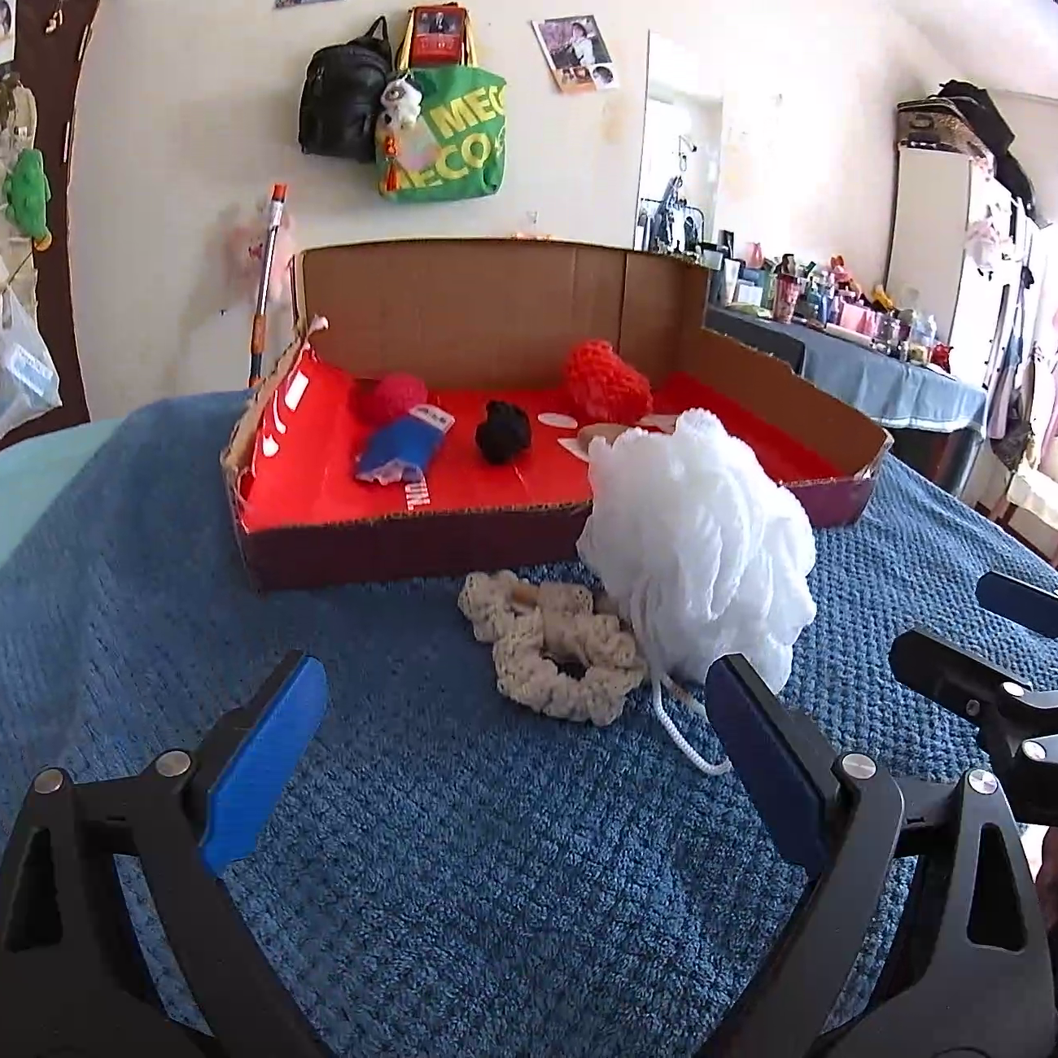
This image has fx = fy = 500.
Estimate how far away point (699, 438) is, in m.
0.154
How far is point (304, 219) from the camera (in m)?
1.086
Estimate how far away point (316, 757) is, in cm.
13.9
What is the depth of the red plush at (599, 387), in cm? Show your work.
Actual size ≈ 5.6 cm
Edges: (573, 402), (634, 369)
Size in the image = sqrt((634 - 573)^2 + (402 - 369)^2) = 69 px
Distance = focal length * actual size / size in the image = 500 * 5.6 / 69 = 40.6 cm
